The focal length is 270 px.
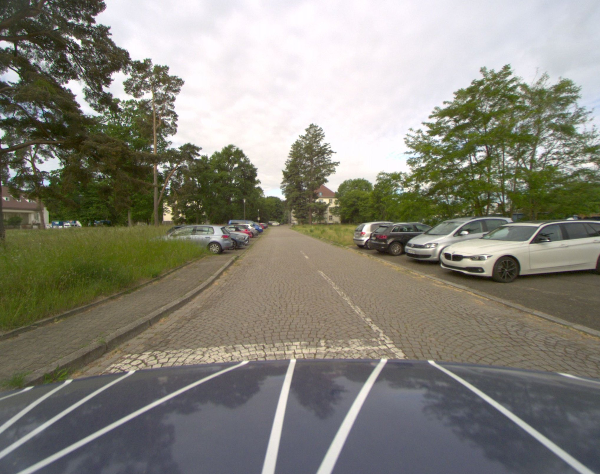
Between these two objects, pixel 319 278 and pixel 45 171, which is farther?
pixel 45 171

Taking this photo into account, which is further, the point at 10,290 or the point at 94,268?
the point at 94,268

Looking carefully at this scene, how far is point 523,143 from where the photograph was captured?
13.4 m

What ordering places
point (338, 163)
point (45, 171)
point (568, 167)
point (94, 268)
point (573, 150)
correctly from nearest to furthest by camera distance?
point (94, 268) → point (573, 150) → point (568, 167) → point (45, 171) → point (338, 163)

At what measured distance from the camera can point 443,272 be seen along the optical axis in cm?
805

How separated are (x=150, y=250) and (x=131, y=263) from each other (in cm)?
108

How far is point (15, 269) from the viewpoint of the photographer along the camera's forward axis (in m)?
5.45

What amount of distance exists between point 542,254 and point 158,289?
31.0ft

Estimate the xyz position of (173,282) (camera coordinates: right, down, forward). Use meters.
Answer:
(-3.47, 1.23, 7.29)

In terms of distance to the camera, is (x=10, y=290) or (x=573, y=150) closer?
(x=10, y=290)

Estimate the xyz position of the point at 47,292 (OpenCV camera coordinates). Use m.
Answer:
(-4.32, 0.94, 4.51)

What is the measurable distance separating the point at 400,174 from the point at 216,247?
12.2m

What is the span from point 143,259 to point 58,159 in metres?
12.3

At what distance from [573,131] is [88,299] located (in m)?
23.7

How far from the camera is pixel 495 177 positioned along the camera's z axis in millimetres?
14716

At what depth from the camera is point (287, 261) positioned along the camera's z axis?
37.3 feet

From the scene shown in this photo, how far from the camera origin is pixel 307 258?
12.4 metres

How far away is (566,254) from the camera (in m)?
6.74

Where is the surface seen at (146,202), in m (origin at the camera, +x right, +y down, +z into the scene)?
(-31.62, -7.06, 54.10)

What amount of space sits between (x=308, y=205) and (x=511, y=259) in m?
69.2

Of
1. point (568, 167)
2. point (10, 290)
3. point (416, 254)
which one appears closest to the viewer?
point (10, 290)

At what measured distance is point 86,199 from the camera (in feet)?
225

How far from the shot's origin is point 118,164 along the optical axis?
13.2 meters
